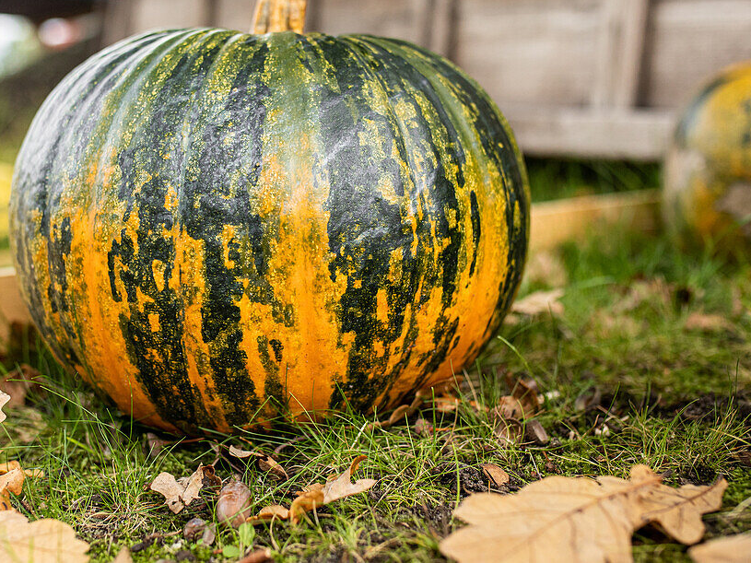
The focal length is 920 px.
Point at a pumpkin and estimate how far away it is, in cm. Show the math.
Position in the image: (269, 216)
Opposite edges: (9, 228), (524, 204)
Apparent size = sqrt((524 - 9)^2 + (228 - 204)^2) = 516 px
True size ≈ 25.1 cm
Depth = focal length * true size / apparent size = 920 * 25.1 / 516 = 44.8 cm
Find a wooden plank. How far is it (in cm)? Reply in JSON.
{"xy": [623, 11], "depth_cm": 93.1}
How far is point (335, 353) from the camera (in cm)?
44.2
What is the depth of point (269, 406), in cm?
45.6
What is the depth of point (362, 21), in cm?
120.8
